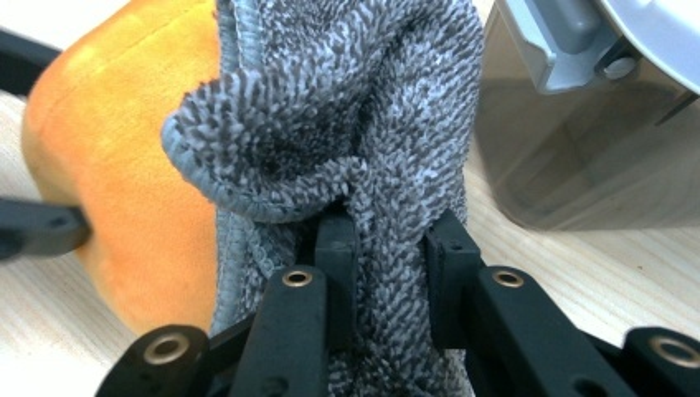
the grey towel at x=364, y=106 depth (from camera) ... 0.091 m
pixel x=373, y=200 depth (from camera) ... 0.088 m
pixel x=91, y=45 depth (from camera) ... 0.114 m
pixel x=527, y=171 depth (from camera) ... 0.186 m
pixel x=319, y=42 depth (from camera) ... 0.079 m
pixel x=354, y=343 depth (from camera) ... 0.081 m
